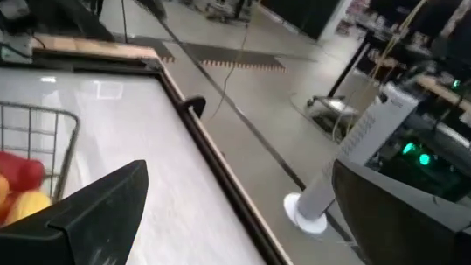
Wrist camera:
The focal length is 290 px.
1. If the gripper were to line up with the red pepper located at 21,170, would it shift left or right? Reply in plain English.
To line up with the red pepper located at 21,170, the gripper must shift left.
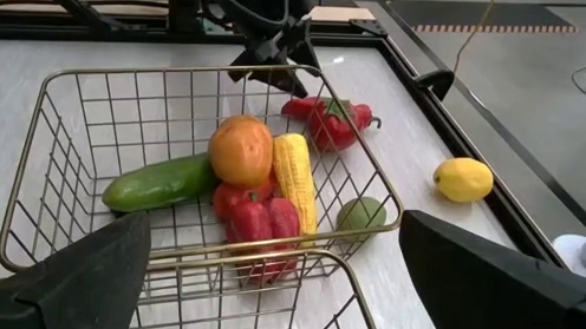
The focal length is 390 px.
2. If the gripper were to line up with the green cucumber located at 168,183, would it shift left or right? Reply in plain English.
To line up with the green cucumber located at 168,183, the gripper must shift left.
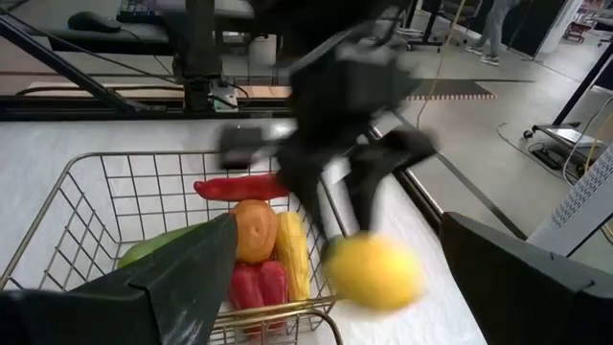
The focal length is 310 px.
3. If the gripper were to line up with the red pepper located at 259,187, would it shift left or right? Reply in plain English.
To line up with the red pepper located at 259,187, the gripper must shift left.
